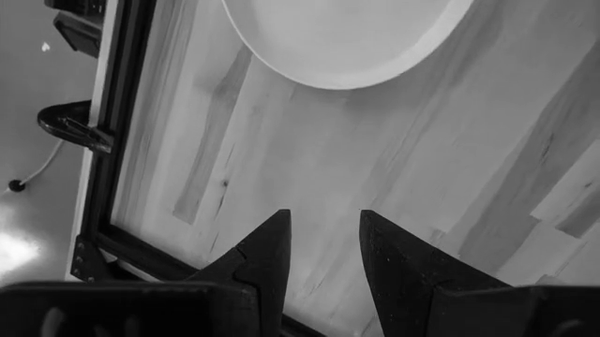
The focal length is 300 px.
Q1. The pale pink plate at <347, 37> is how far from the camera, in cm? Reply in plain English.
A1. Looking through the camera, the pale pink plate at <347, 37> is about 23.6 centimeters away.

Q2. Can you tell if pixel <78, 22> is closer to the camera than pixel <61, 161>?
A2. yes

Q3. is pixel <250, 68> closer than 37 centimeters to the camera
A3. yes

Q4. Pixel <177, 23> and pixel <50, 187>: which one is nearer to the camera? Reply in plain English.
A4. Between pixel <50, 187> and pixel <177, 23>, the nearer to the camera turns out to be pixel <177, 23>.

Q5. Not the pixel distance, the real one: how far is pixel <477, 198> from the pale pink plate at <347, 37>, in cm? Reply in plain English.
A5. Going straight from pixel <477, 198> to the pale pink plate at <347, 37> covers 17.2 centimeters.

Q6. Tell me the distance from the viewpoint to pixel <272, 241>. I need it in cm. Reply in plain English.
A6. From where the picture was taken, pixel <272, 241> is about 7.7 centimeters away.

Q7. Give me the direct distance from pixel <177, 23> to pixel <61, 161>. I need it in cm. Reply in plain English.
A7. Going straight from pixel <177, 23> to pixel <61, 161> covers 155.8 centimeters.

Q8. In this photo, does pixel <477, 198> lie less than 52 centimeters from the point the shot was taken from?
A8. yes

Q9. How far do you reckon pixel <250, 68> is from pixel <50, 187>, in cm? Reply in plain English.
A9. Measured point to point, pixel <250, 68> and pixel <50, 187> are 173.4 centimeters apart.

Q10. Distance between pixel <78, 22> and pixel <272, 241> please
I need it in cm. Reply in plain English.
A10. The segment joining pixel <78, 22> and pixel <272, 241> has a length of 94.8 centimeters.

